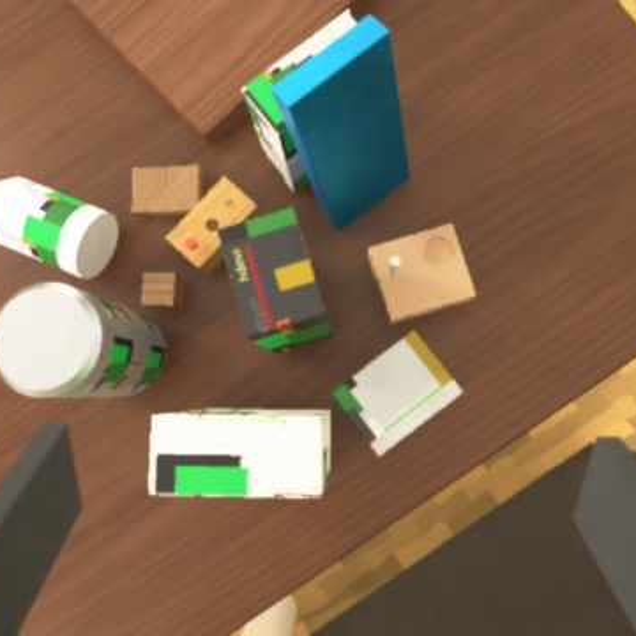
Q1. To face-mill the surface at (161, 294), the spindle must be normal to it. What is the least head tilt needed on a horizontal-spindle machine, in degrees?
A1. ~90 deg

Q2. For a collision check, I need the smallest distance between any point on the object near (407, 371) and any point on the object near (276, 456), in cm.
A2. ~0.9 cm

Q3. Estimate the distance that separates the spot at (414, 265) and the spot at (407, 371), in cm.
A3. ~7.7 cm

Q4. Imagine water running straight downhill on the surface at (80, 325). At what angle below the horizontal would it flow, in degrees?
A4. ~1 deg

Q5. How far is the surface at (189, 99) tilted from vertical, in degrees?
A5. ~89 deg

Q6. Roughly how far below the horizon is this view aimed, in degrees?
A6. ~82 deg

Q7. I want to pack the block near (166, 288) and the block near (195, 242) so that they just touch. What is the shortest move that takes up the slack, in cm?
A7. ~1.4 cm

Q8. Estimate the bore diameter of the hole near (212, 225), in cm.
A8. ~1.0 cm

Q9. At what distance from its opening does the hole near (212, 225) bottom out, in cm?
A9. ~0.8 cm

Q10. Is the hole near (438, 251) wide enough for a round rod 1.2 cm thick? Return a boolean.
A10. True

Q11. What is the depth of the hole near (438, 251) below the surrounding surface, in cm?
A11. ~0.4 cm

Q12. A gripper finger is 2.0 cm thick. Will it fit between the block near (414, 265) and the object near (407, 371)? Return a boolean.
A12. False

